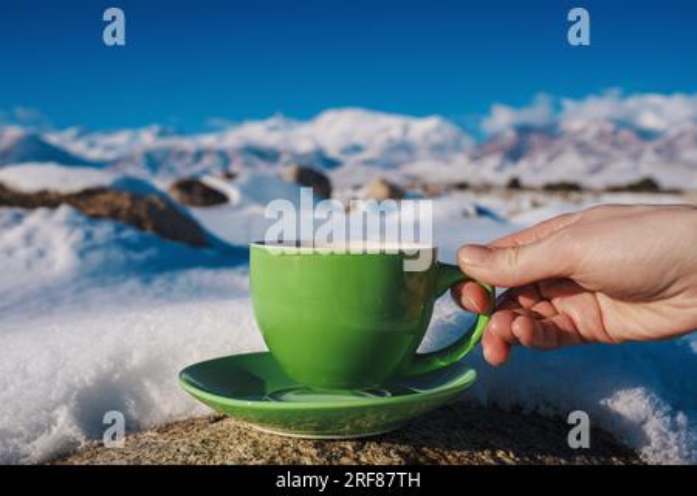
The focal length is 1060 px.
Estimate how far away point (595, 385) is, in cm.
61.3
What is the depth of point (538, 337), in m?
0.609
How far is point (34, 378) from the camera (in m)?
0.589
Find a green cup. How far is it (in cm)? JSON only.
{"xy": [352, 312], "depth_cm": 52.9}
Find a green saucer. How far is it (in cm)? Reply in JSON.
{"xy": [316, 408], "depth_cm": 48.6}
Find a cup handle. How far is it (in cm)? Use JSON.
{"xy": [463, 341], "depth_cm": 57.2}
